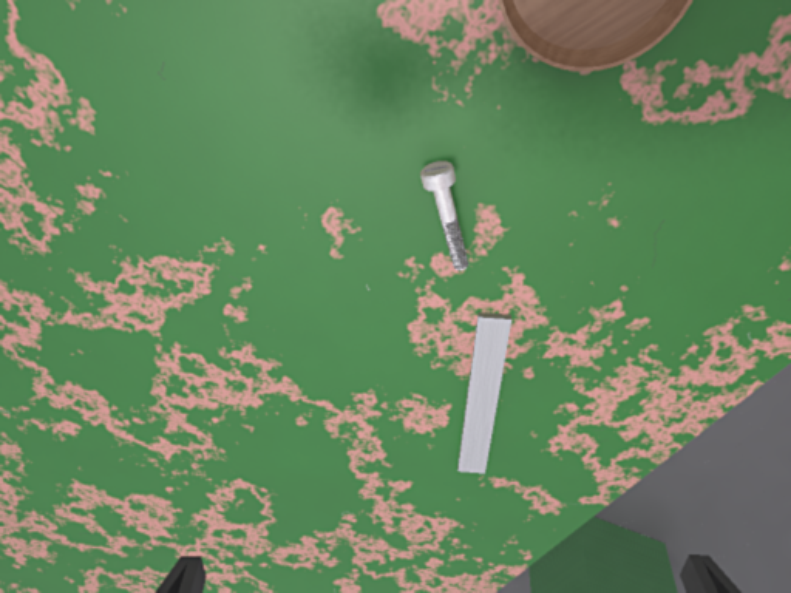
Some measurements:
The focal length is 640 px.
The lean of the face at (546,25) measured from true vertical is 90°.
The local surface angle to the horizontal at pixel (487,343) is 0°.
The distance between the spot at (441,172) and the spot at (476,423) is 136 mm.
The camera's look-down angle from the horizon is 51°.
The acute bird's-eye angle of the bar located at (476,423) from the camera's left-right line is 89°.
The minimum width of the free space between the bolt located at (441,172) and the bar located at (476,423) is 28 mm.
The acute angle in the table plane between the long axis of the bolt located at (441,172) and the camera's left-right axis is 75°.
